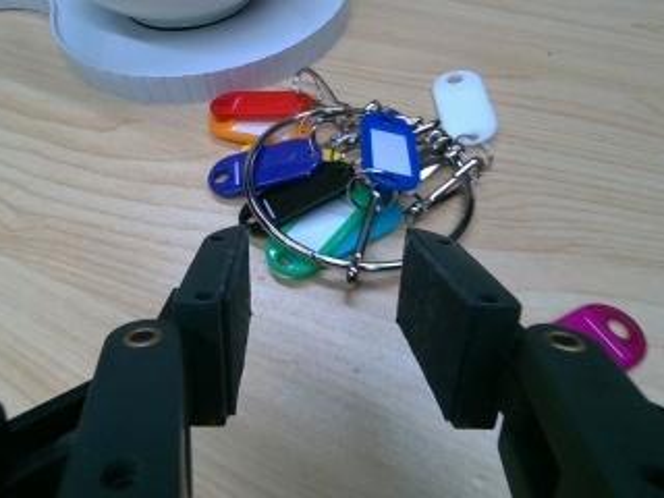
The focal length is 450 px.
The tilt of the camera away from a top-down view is 34 deg.
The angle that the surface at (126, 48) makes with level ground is 2 deg.
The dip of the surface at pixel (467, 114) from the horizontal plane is 8 deg.
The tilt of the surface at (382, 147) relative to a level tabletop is 17 deg.
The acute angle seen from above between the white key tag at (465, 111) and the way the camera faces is 5 deg.
